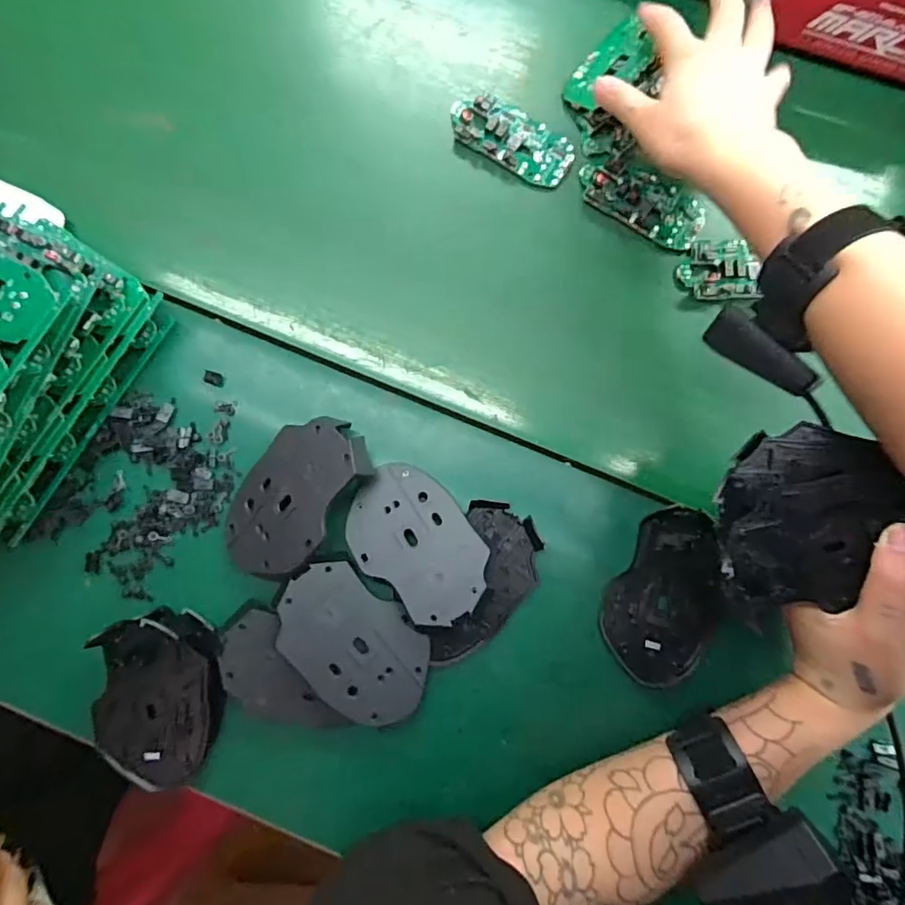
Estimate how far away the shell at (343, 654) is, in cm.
34.2
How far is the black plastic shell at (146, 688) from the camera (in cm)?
34.1
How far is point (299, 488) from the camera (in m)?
0.340
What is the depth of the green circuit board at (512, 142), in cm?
40.3
